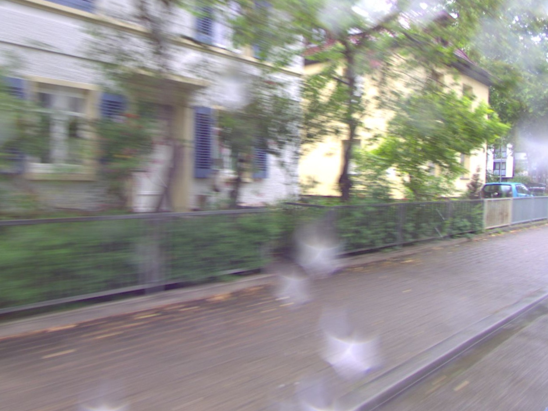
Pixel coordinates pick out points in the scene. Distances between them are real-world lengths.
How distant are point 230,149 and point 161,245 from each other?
4805 millimetres

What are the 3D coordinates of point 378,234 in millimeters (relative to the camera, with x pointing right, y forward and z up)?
(1877, 8484, -497)

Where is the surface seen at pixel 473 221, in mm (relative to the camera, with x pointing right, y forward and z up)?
(4936, 11911, -356)

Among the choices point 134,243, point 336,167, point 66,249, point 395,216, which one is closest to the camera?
point 66,249

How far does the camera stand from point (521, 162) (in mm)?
66734

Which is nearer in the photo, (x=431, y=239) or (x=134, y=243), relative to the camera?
(x=134, y=243)

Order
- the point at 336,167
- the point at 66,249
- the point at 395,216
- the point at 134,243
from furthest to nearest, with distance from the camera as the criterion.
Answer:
1. the point at 336,167
2. the point at 395,216
3. the point at 134,243
4. the point at 66,249

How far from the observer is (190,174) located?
9.88m

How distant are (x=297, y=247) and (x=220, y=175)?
2513mm

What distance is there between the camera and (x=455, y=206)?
11226 mm

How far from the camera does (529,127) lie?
3883 cm

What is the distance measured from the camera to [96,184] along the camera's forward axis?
25.3ft

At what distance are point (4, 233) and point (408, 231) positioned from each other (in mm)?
7544

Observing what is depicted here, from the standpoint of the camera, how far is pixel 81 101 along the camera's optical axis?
8.03 metres

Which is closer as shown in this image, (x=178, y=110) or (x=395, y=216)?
(x=395, y=216)

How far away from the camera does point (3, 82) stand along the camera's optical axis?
21.9 feet

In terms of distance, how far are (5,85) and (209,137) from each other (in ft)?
16.6

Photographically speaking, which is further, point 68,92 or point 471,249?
point 471,249

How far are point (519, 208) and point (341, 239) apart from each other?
31.5 ft

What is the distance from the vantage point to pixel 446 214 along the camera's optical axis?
1094cm

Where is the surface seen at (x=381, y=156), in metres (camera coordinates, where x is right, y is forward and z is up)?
(2.76, 11.96, 1.26)

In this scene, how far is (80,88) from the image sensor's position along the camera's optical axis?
25.9 ft

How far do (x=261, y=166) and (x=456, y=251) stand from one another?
15.9 feet
